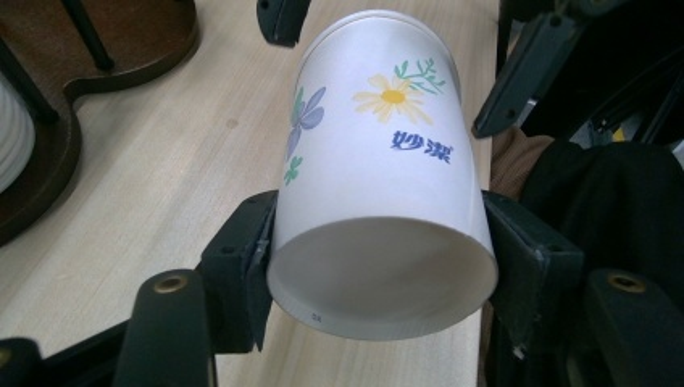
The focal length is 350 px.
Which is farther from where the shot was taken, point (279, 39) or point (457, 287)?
point (279, 39)

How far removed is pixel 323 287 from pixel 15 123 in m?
0.143

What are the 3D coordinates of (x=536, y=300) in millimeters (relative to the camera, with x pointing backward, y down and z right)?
(-63, 19, 35)

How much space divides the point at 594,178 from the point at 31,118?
35.0 cm

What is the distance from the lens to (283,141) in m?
0.189

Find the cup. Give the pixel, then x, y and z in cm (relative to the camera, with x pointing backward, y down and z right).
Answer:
(379, 184), at (-6.4, -0.2, 0.7)

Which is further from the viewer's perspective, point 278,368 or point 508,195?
point 508,195

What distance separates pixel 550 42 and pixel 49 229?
19.4cm

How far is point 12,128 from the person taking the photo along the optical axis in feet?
0.433

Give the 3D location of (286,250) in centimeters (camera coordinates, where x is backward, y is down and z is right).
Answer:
(-6.8, 1.1, -1.1)

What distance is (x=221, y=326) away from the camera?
0.227 ft

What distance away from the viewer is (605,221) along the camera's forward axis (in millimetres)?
249

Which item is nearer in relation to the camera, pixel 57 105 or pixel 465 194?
pixel 465 194

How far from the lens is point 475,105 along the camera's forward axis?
24.1 centimetres

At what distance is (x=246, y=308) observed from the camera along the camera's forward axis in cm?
6.8

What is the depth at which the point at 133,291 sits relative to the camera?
14.1 cm

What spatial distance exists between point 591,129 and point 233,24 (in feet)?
4.536

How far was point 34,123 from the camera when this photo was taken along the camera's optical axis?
5.89 inches
